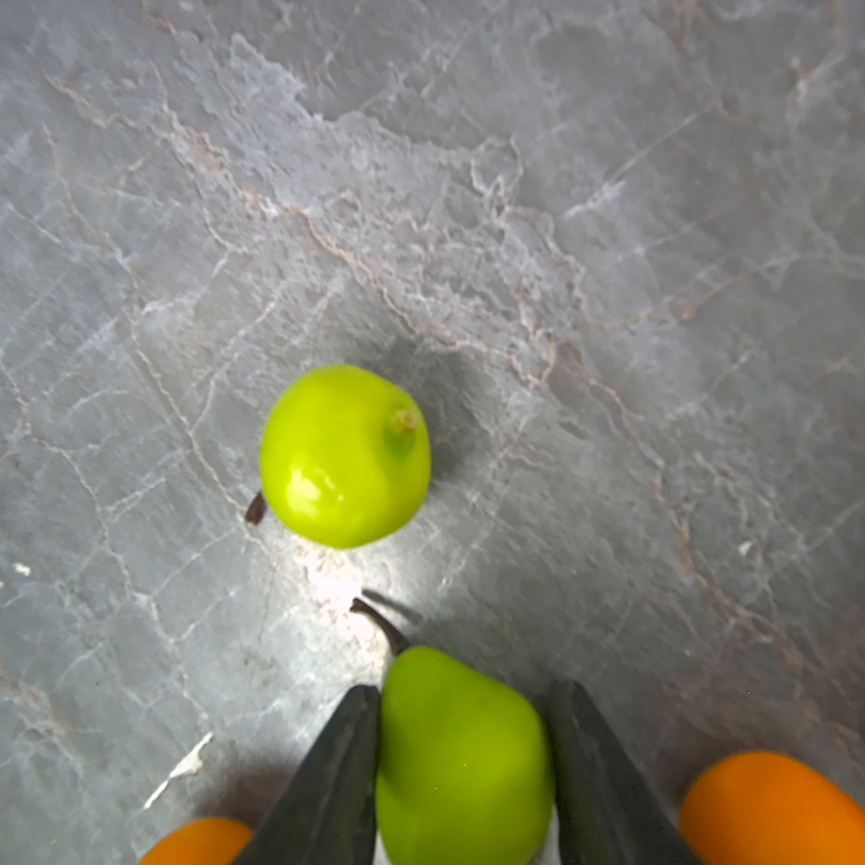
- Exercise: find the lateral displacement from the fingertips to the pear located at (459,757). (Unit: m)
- left 0.001 m
